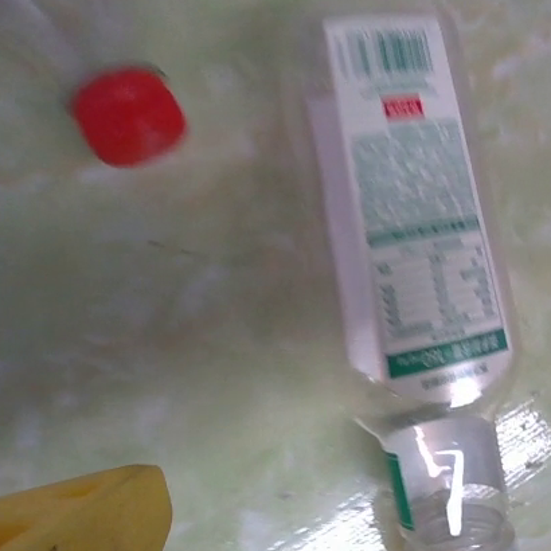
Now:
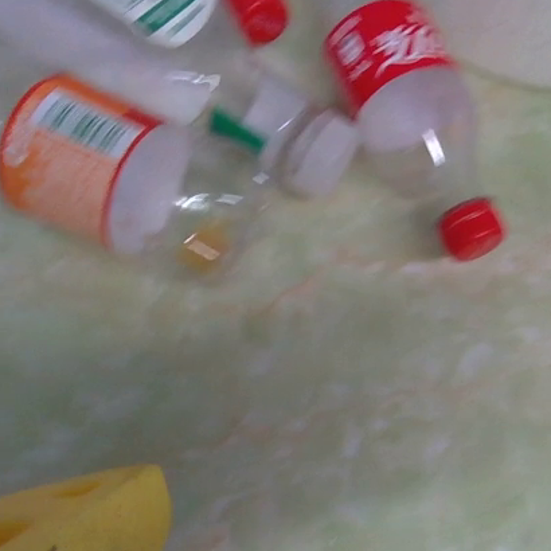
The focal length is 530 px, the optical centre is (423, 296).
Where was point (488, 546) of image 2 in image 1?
[232, 511]
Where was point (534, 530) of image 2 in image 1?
[292, 482]
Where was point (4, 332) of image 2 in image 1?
out of view
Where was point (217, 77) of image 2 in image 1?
out of view
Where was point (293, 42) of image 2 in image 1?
out of view
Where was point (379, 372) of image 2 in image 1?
[59, 332]
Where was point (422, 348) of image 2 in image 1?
[121, 288]
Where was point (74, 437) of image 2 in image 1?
out of view
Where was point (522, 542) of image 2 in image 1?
[276, 498]
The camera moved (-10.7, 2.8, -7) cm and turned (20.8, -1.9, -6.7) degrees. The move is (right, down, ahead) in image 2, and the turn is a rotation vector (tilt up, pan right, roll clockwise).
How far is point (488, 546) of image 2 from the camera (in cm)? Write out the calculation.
In image 1: (232, 511)
Lens distortion: small
Corrected for the turn = (232, 511) rotated by (-20.8, 1.9, 6.7) degrees = (165, 750)
Disparity in x = 165 - 488 = -323 px
Pixels from centre = 165 - 423 = -258 px
Depth = (focal length * move right - pixels from centre * move ahead) / disparity = (530 * (-10.7) - (-258) * (-7)) / (-323) = (-5671 - 1806) / (-323) = -7477 / (-323) = 23.1 cm
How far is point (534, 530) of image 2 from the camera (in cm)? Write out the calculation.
In image 1: (292, 482)
Lens distortion: small
Corrected for the turn = (292, 482) rotated by (-20.8, 1.9, 6.7) degrees = (245, 717)
Disparity in x = 245 - 534 = -289 px
Pixels from centre = 245 - 423 = -178 px
Depth = (focal length * move right - pixels from centre * move ahead) / disparity = (530 * (-10.7) - (-178) * (-7)) / (-289) = (-5671 - 1246) / (-289) = -6917 / (-289) = 23.9 cm
